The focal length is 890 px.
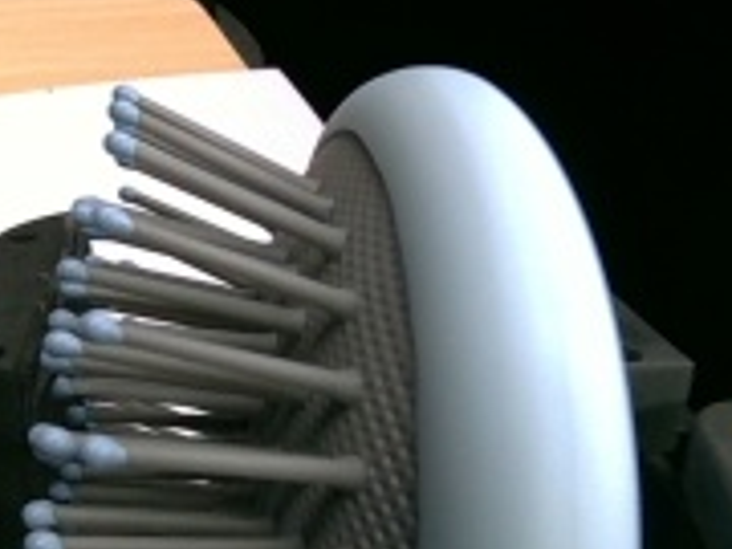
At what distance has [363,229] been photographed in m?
0.087

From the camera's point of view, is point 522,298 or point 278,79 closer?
point 522,298

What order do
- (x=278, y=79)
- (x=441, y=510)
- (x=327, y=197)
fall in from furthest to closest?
(x=278, y=79) > (x=327, y=197) > (x=441, y=510)

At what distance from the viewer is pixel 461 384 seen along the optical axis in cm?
7.1

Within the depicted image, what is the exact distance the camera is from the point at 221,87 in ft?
1.818

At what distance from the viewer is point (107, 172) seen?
45.3 centimetres

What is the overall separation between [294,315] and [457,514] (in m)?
0.029

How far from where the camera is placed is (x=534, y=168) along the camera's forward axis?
0.081 meters

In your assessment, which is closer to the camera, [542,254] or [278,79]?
[542,254]

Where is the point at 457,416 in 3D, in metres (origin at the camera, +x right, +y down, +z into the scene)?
(0.007, 0.011, 0.070)

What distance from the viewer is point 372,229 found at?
8.6cm

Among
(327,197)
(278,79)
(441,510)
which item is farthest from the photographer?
(278,79)

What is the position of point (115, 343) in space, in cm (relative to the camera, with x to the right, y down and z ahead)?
(-2.4, 0.7, 8.1)

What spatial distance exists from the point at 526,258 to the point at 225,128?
1.564ft

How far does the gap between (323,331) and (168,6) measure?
0.576m

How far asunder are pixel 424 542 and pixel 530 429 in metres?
0.012

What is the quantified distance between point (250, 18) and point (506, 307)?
4.492 feet

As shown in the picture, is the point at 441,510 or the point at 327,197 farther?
the point at 327,197

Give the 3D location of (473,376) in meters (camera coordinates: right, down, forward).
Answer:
(0.008, 0.008, 0.070)

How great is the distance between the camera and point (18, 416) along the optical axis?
77 millimetres

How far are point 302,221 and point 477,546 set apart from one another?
0.121ft

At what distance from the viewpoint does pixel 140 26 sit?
1.894 feet

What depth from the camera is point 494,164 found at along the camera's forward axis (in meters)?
0.080
